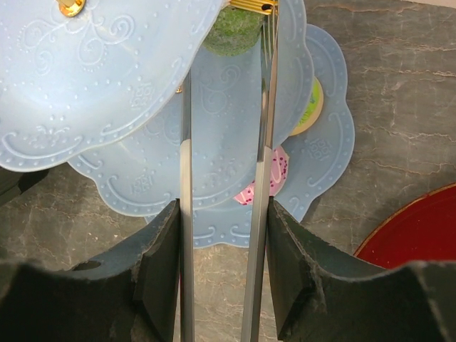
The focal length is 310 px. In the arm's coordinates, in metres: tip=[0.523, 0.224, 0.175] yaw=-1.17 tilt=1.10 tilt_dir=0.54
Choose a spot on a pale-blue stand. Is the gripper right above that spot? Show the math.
Pale-blue stand: pixel (35, 85)
Going straight down, the gripper lands at: (271, 219)
Offset right in the picture ≈ -0.074 m
Offset up in the picture ≈ 0.051 m
Picture right, in the arm's axes = (cos(yaw), sin(yaw)) = (cos(-1.17), sin(-1.17)) = (0.390, -0.921)
Picture up, in the arm's axes = (-sin(yaw), cos(yaw)) = (0.921, 0.390)
Move = offset right × picture right + offset up × picture up = -0.074 × (0.390, -0.921) + 0.051 × (0.921, 0.390) = (0.018, 0.088) m
New position = tip + move = (0.523, 0.224) + (0.018, 0.088) = (0.541, 0.312) m
Length of the move = √(0.018² + 0.088²) = 0.090 m
Lined up (within 0.02 m)? 0.090 ≥ 0.02, so no
